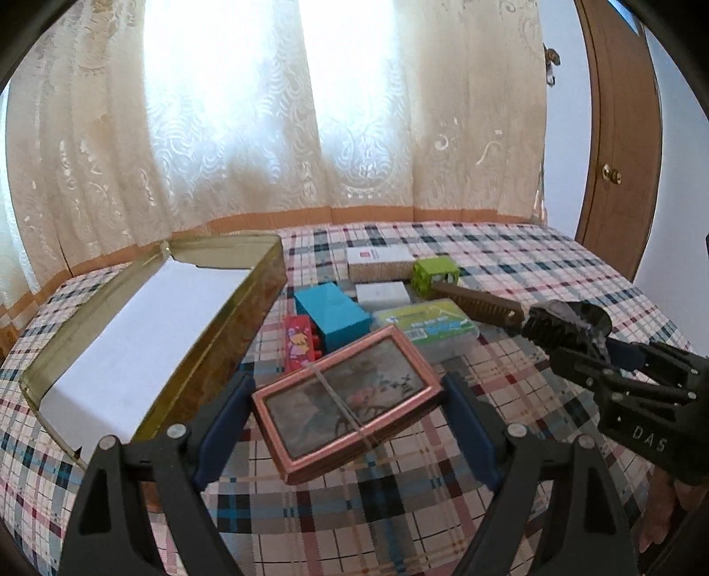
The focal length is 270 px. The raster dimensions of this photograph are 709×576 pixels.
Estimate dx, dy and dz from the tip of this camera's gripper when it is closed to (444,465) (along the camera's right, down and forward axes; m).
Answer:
(0.058, 0.061, 0.002)

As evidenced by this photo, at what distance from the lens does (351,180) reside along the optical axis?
0.411 m

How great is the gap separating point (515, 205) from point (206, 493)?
652 millimetres

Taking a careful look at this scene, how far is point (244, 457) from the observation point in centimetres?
13.9

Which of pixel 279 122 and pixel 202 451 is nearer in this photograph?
pixel 202 451

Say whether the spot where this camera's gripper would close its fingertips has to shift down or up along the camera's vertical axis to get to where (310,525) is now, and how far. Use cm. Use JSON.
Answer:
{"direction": "down", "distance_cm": 8.2}

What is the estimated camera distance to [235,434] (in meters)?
0.086

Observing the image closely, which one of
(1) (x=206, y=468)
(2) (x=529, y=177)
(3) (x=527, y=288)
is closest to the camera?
(1) (x=206, y=468)

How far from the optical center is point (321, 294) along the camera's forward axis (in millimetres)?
231

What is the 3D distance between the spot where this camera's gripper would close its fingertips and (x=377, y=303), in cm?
11.8

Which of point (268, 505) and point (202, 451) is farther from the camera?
point (268, 505)

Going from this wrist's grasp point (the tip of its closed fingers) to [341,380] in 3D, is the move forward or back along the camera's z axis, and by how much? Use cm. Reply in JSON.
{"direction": "back", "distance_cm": 2.7}

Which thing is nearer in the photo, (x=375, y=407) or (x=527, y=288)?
(x=375, y=407)

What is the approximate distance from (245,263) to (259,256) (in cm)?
2.5

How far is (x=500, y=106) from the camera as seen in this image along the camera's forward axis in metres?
0.333

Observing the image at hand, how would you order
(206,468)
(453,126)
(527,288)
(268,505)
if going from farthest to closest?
(453,126) → (527,288) → (268,505) → (206,468)

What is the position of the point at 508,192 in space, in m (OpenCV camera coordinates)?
(0.329, -0.227, 0.450)

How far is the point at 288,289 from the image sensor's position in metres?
0.298

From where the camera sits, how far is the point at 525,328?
0.507 ft

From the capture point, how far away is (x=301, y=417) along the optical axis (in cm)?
9.4

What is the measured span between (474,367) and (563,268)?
310mm

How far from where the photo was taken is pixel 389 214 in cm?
45.7

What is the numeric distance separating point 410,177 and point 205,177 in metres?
0.345

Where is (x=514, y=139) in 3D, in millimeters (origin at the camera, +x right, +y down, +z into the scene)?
(322, -314, 377)

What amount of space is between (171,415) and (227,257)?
9.43 inches

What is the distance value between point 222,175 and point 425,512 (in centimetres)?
49.3

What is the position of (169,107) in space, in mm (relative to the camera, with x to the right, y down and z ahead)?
(-264, -293, 258)
